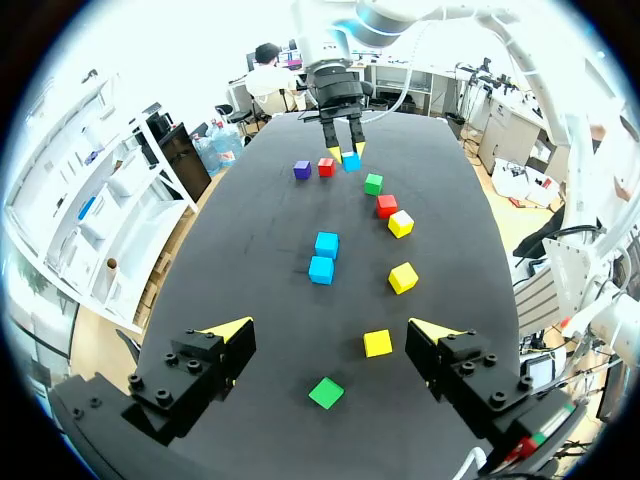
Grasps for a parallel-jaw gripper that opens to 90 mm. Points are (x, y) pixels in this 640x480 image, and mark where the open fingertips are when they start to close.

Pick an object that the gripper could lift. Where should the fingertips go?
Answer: [[356, 347], [394, 342]]

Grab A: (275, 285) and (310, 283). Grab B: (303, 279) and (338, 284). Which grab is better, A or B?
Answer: B

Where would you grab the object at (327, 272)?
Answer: [[306, 272], [340, 274]]

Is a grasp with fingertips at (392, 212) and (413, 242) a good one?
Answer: No

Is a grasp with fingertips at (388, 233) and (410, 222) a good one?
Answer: Yes

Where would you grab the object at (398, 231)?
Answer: [[384, 238], [413, 217]]

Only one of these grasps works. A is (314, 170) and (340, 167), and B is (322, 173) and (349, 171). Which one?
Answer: A

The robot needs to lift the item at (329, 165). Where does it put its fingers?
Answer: [[315, 170], [338, 170]]

